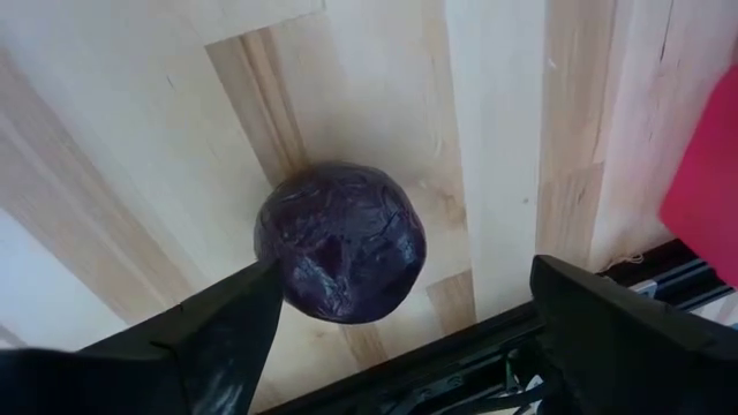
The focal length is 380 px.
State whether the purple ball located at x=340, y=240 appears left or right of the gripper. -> left
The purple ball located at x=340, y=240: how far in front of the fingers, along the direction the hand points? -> about 19 mm
